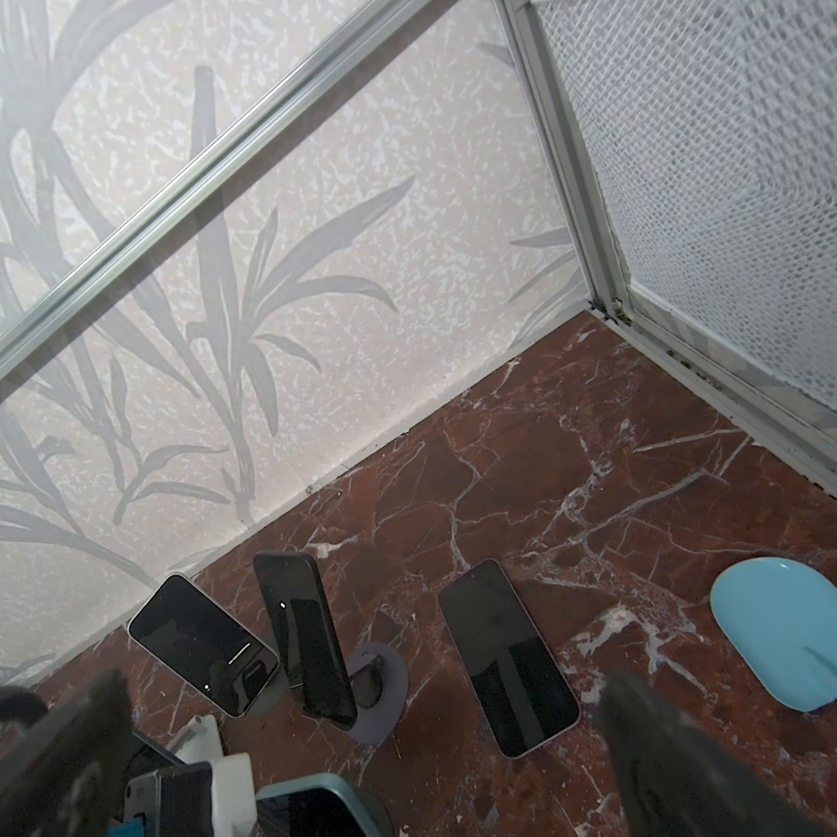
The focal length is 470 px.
Input: Hey, how wide's the phone @ 531,707? Tell me briefly.
Output: Looks like 6.9 cm.
Input: Given the phone @ 531,707 and the marble @ 578,472, return the one farther from the camera. Answer in a sentence.
Output: It's the marble.
Input: How far does the blue plastic spade @ 815,652 lie from the point of view of this shot? Tell me briefly.
Output: Approximately 29.5 cm.
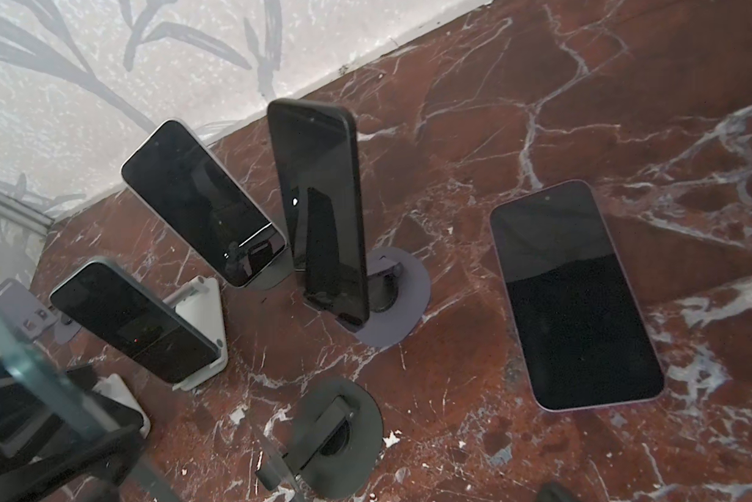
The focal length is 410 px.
Input: How far does the phone @ 590,358 lie from the point of view of this shot? Tell me briefly.
Output: Approximately 25.7 cm.
